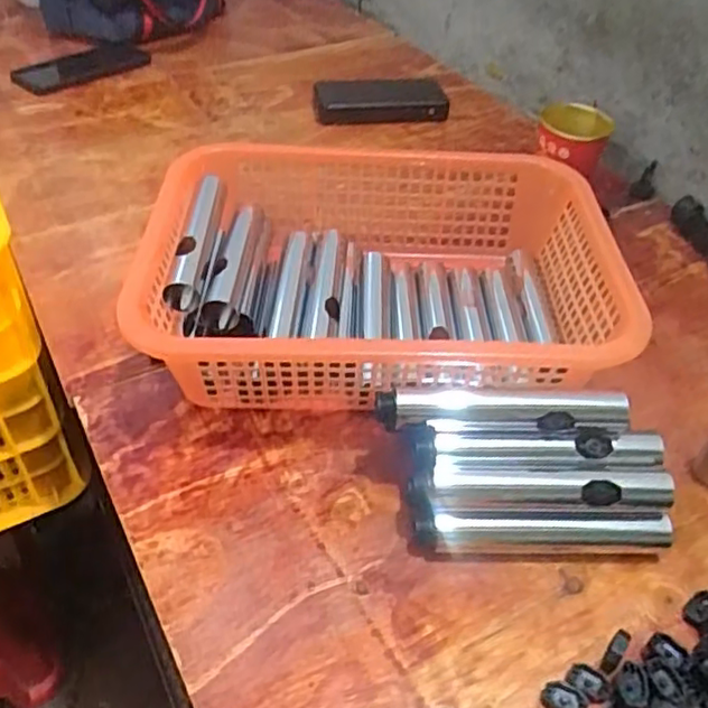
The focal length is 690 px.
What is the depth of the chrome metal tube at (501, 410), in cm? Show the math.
Edge pixels: (375, 410), (630, 410)
True span ≈ 15.6 cm
Span in pixels = 630 - 375 = 255 px
Distance from the camera = focal length × true span / span in pixels = 690 × 15.6 / 255 = 42.2 cm
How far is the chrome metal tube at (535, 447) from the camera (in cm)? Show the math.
Edge pixels: (408, 439), (664, 447)
True span ≈ 15.5 cm
Span in pixels = √((664 - 408)² + (447 - 439)²) = 256 px
Distance from the camera = focal length × true span / span in pixels = 690 × 15.5 / 256 = 41.8 cm
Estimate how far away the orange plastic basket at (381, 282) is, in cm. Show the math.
Edge pixels: (116, 308), (650, 312)
True span ≈ 41.0 cm
Span in pixels = √((650 - 116)² + (312 - 308)²) = 534 px
Distance from the camera = focal length × true span / span in pixels = 690 × 41.0 / 534 = 53.0 cm
